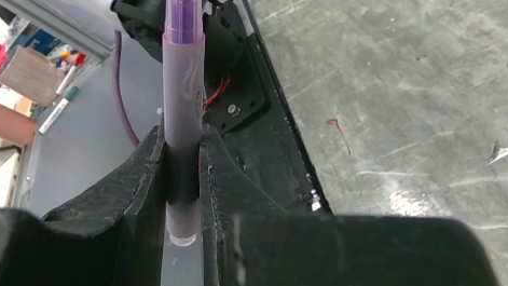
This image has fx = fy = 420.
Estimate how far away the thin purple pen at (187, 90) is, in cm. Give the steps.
True size ≈ 1.1 cm
Endpoints: (163, 90), (204, 90)
Apparent size = 204 − 163 = 41 px
Depth = focal length × true size ÷ apparent size = 420 × 1.1 ÷ 41 = 11.3 cm
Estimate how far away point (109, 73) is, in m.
0.753
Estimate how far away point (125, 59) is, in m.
0.732
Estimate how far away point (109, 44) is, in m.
0.791
